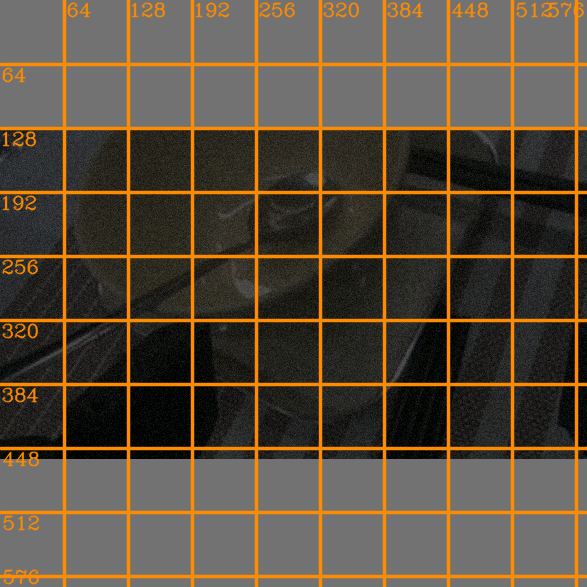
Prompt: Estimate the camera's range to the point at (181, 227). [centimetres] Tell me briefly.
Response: 21 centimetres from the camera.

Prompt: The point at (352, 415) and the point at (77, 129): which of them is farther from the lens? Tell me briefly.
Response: The point at (77, 129) is farther.

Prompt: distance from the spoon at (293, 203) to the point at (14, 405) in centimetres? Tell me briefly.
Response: roughly 16 centimetres

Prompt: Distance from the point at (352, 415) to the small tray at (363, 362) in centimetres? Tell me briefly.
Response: I'd say 2 centimetres.

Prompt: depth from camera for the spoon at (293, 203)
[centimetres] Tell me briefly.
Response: 20 centimetres or so.

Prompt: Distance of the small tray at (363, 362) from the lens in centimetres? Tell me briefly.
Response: Maybe 18 centimetres.

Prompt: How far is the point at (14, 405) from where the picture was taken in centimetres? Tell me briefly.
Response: Roughly 23 centimetres.

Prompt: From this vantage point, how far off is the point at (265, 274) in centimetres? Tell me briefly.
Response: It's about 21 centimetres away.

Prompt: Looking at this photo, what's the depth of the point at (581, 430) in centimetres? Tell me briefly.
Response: 8 centimetres from the camera.

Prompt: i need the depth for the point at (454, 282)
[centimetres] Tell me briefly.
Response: Close to 19 centimetres.

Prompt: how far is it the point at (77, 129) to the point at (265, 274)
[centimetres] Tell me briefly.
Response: The distance is about 20 centimetres.

